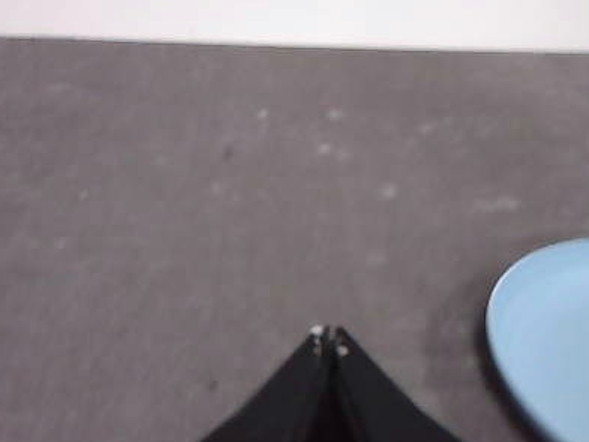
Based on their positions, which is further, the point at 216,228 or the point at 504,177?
the point at 504,177

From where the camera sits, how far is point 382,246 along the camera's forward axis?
0.427 metres

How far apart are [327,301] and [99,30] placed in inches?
19.84

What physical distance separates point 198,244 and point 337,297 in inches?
3.79

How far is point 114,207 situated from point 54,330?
0.121 meters

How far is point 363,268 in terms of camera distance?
0.405 metres

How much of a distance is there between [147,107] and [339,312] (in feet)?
1.026

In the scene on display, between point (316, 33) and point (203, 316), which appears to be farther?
point (316, 33)

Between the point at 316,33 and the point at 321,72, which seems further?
the point at 316,33

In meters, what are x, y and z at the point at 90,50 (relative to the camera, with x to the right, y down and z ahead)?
(-0.210, -0.177, 0.717)

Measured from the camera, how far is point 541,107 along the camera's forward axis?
635mm

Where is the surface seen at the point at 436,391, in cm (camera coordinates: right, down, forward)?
(6.8, 8.2, 32.3)

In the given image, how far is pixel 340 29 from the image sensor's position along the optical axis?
75.7 centimetres

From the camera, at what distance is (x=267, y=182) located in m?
0.492

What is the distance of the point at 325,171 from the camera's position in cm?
51.0

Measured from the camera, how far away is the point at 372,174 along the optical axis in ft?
1.666

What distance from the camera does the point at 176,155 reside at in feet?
1.711

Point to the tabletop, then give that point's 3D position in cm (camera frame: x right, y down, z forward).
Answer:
(138, 197), at (-10.5, -1.6, 46.6)
